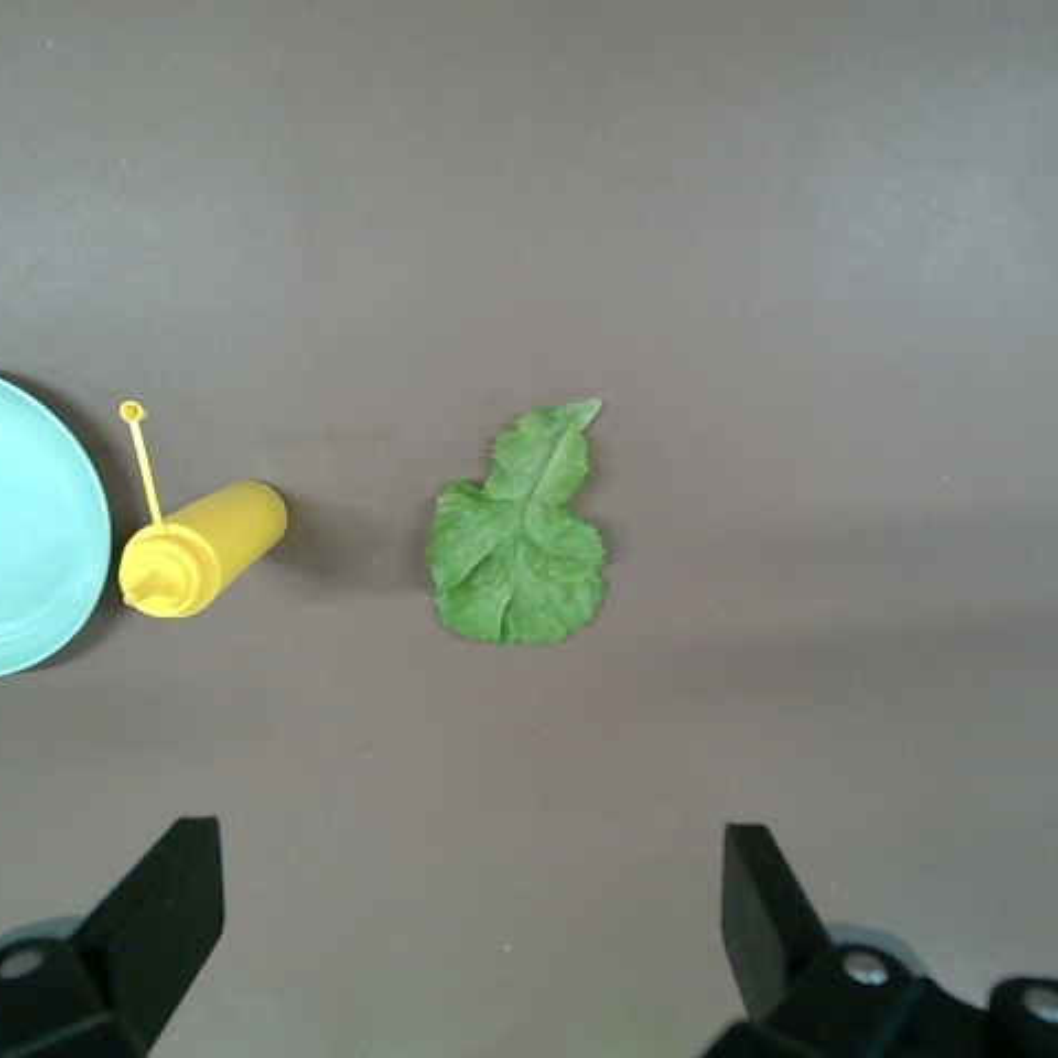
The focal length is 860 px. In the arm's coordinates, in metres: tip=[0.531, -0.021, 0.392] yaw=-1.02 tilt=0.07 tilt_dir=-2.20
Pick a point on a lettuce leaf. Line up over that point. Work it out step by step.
Lettuce leaf: at (521, 536)
Where the gripper would land: (498, 522)
Error right in the picture ~ 0.014 m
Error up in the picture ~ -0.010 m
Picture right, in the arm's axes = (cos(yaw), sin(yaw)) = (cos(-1.02), sin(-1.02)) = (0.523, -0.852)
Picture up, in the arm's axes = (-sin(yaw), cos(yaw)) = (0.852, 0.523)
Move = error right * picture right + error up * picture up = 0.014 * (0.523, -0.852) + (-0.010) * (0.852, 0.523) = (-0.001, -0.017) m
Target = tip + move = (0.531, -0.021) + (-0.001, -0.017) = (0.530, -0.038) m
Length of the move = sqrt((-0.001)**2 + (-0.017)**2) = 0.017 m
Lined up already (within 0.02 m)? 0.017 < 0.02, so yes
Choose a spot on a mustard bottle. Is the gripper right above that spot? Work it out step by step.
Mustard bottle: at (203, 549)
Where the gripper would land: (498, 522)
Error right in the picture ~ -0.141 m
Error up in the picture ~ 0.009 m (as if seen from straight overhead; perspective puts the point's pixel below the landing spot)
Picture right, in the arm's axes = (cos(yaw), sin(yaw)) = (cos(-1.02), sin(-1.02)) = (0.523, -0.852)
Picture up, in the arm's axes = (-sin(yaw), cos(yaw)) = (0.852, 0.523)
Move = error right * picture right + error up * picture up = -0.141 * (0.523, -0.852) + 0.009 * (0.852, 0.523) = (-0.066, 0.125) m
Target = tip + move = (0.531, -0.021) + (-0.066, 0.125) = (0.465, 0.104) m
Length of the move = sqrt((-0.066)**2 + 0.125**2) = 0.141 m
Lined up (within 0.02 m)? 0.141 >= 0.02, so no
